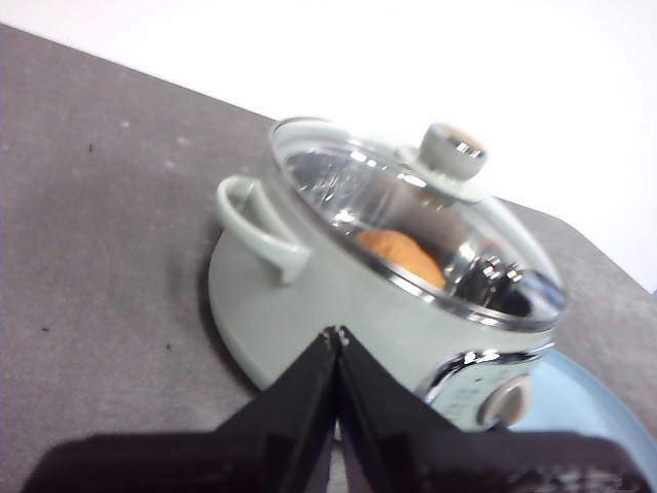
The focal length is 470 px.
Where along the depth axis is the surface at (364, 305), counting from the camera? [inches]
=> 9.6 inches
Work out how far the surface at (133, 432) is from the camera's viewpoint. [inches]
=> 10.3 inches
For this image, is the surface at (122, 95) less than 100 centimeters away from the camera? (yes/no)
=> Yes
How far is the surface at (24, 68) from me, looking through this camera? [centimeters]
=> 55.3 centimeters
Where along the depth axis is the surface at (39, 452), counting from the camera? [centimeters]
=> 23.2 centimeters
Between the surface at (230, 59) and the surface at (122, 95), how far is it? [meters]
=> 0.193 meters
